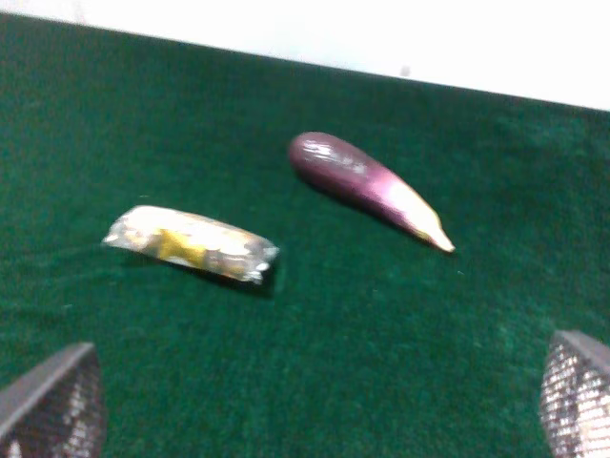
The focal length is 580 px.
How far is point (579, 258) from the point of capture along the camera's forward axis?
494 mm

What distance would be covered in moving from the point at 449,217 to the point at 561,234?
97mm

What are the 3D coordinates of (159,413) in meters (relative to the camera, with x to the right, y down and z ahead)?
(-0.098, 0.122, 0.389)

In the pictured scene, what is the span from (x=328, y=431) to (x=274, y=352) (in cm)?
6.9

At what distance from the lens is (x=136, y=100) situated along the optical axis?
2.030ft

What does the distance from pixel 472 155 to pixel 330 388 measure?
11.55 inches

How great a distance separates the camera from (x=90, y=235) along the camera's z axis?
490 mm

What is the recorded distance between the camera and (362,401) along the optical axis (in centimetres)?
40.1

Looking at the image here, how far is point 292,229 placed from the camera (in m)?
0.50

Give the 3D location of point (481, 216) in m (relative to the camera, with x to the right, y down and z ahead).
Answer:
(0.157, -0.012, 0.523)

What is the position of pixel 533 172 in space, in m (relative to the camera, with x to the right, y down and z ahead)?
(0.218, -0.055, 0.565)

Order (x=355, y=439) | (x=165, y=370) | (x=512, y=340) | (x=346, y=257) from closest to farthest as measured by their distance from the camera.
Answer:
(x=355, y=439)
(x=165, y=370)
(x=512, y=340)
(x=346, y=257)

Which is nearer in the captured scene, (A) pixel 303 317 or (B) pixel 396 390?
(B) pixel 396 390

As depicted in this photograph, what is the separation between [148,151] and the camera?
0.56 m

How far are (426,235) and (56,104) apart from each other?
40.3 cm

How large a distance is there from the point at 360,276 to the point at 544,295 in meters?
0.15

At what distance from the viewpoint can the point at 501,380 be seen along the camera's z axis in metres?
0.42

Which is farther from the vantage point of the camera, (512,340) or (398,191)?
(398,191)

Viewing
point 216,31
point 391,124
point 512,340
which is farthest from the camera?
point 216,31

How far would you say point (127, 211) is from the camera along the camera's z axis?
510 millimetres

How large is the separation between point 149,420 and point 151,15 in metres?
0.49

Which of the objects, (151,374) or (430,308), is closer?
(151,374)

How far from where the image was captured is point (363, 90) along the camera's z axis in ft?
2.12
